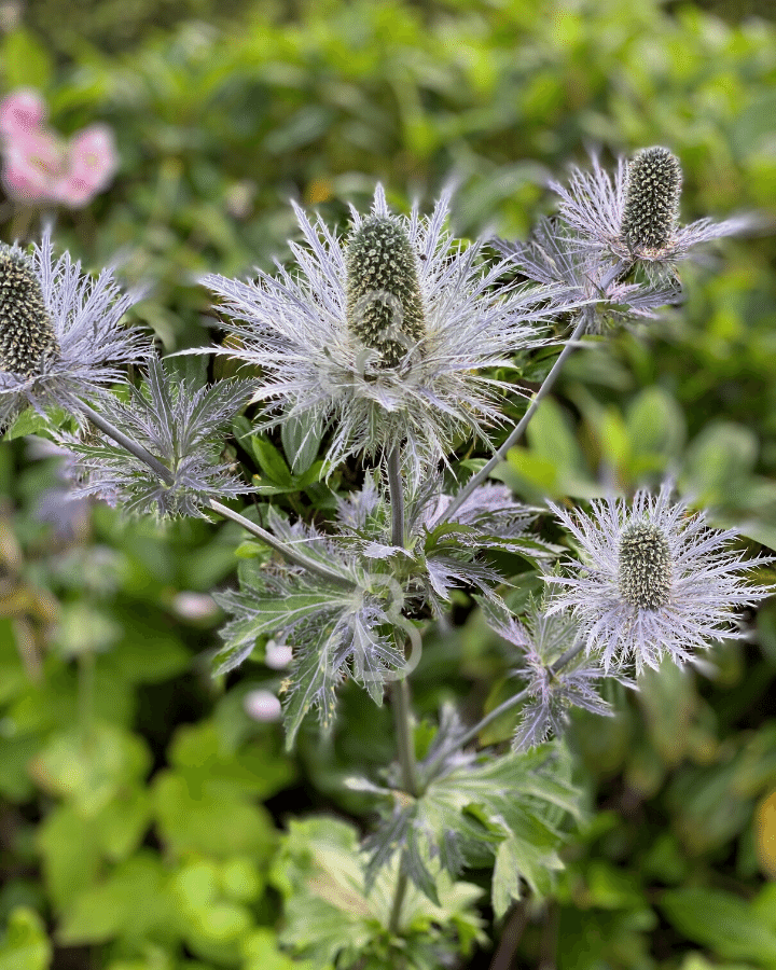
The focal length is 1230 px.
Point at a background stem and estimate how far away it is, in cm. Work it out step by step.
Pixel: (537, 398)
Endpoints: (442, 521), (623, 264)
Apparent size = √((623 - 442)² + (521 - 264)²) = 314 px
Real size ≈ 8.3 cm
Depth = focal length · real size / apparent size = 1230 · 8.3 / 314 = 32.5 cm
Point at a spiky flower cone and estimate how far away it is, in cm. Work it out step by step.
Pixel: (384, 290)
Endpoints: (374, 216), (393, 366)
Apparent size = √((393 - 374)² + (366 - 216)²) = 151 px
Real size ≈ 3.7 cm
Depth = focal length · real size / apparent size = 1230 · 3.7 / 151 = 30.1 cm
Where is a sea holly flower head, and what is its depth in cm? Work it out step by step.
Pixel: (385, 332)
Endpoints: (230, 326), (537, 342)
Apparent size = √((537 - 230)² + (342 - 326)²) = 307 px
Real size ≈ 7.6 cm
Depth = focal length · real size / apparent size = 1230 · 7.6 / 307 = 30.4 cm
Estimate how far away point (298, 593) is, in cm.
33.5
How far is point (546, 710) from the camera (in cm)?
33.9
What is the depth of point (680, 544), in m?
0.332
